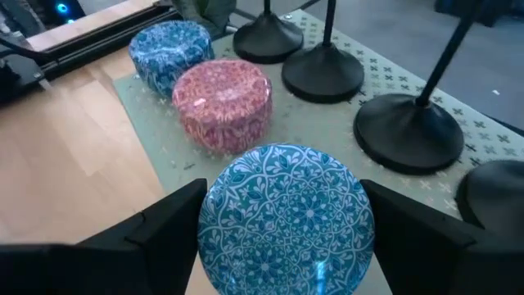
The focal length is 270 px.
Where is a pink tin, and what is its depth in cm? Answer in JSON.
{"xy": [225, 97], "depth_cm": 15.4}
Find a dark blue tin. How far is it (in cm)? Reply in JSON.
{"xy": [170, 50], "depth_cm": 19.1}
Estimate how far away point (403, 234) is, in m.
0.08
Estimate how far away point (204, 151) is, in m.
0.18
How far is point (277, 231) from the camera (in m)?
0.09
